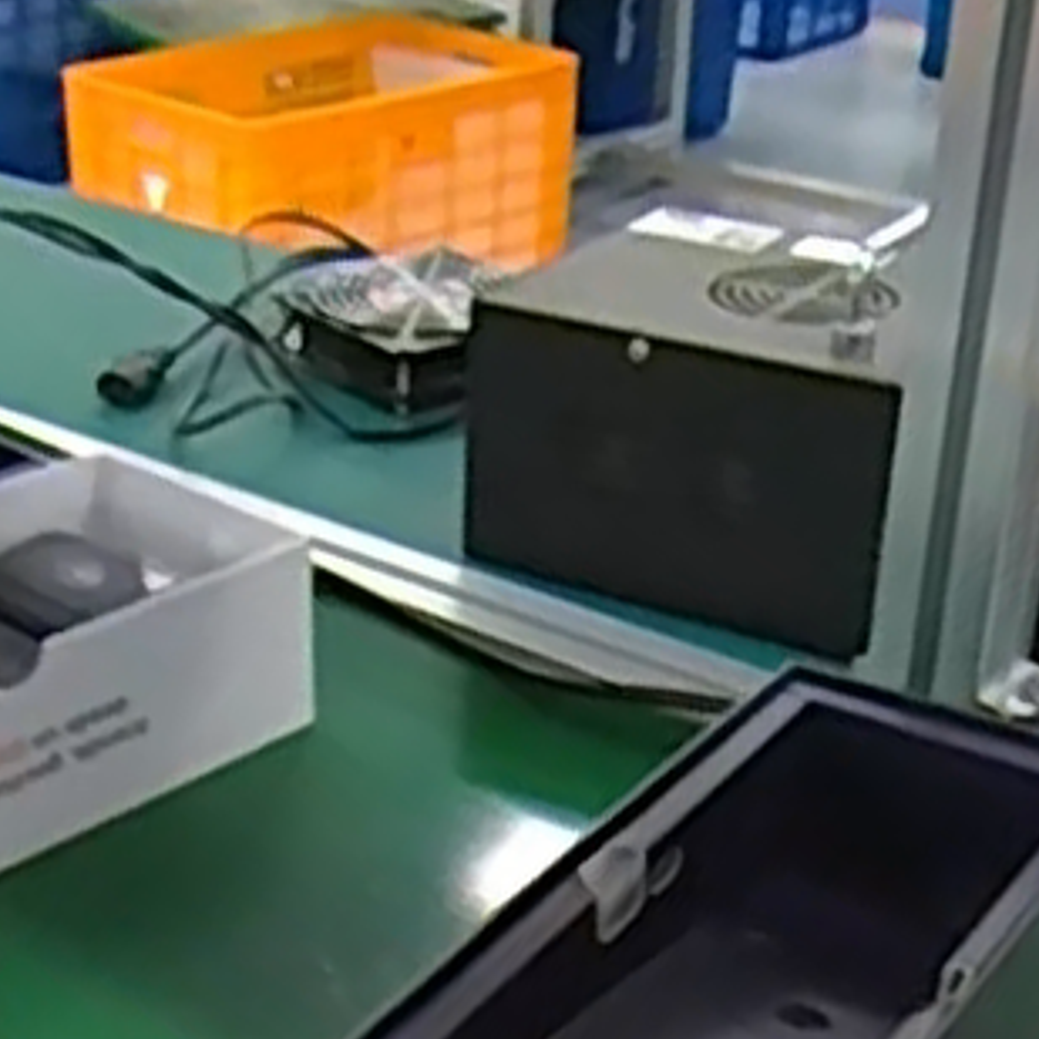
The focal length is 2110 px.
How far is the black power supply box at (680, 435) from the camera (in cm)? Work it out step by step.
Endpoints: (680, 205), (683, 620)
Physical span ≈ 17.1 cm
Span in the image = √((683 - 680)² + (620 - 205)²) = 415 px
Distance = focal length · physical span / span in the image = 2110 · 17.1 / 415 = 86.9 cm
